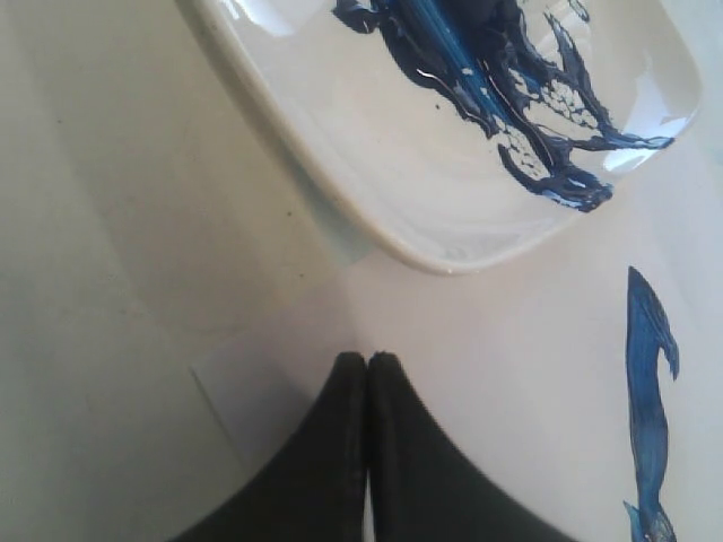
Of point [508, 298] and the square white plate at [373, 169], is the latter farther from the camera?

No

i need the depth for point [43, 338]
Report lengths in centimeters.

Around 9.8 centimeters

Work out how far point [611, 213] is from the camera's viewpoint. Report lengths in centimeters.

Around 23.3 centimeters

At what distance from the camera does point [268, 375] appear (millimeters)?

Around 121 millimeters

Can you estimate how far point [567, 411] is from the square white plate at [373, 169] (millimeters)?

Around 102 millimeters

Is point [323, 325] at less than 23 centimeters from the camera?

Yes

